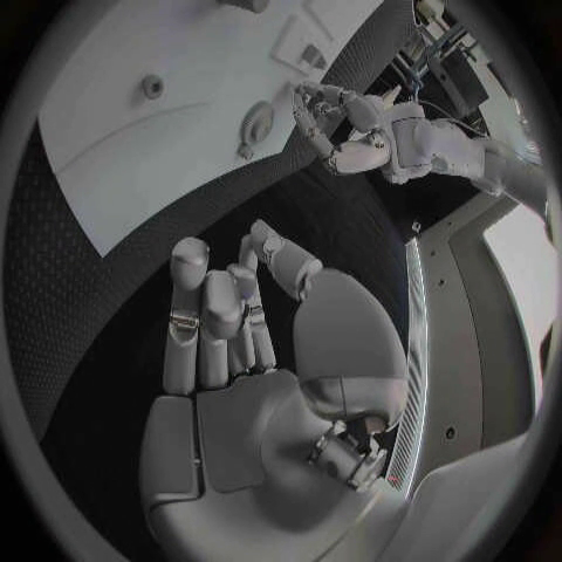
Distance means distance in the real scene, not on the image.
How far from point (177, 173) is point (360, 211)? My estimate is 184.7 centimeters.
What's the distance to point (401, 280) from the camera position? I'd say 163.9 centimeters.
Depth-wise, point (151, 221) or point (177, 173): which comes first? Should be point (177, 173).
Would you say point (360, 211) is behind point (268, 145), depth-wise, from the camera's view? yes
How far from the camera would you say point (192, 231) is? I'd say 27.7 centimeters.
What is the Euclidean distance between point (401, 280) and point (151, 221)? Around 228.2 centimeters.
